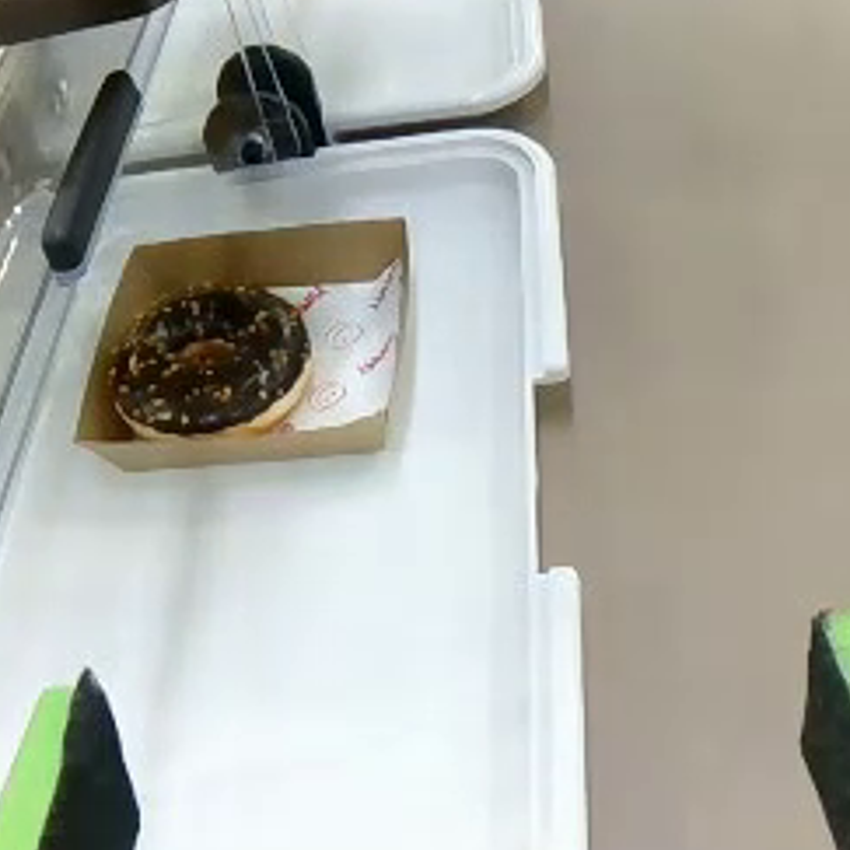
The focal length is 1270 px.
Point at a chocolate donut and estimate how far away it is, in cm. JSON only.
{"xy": [211, 365], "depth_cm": 56.8}
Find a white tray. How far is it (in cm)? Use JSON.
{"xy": [334, 645], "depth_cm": 47.7}
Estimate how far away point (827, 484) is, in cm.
49.0
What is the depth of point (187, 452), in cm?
54.5
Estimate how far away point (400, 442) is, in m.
0.543
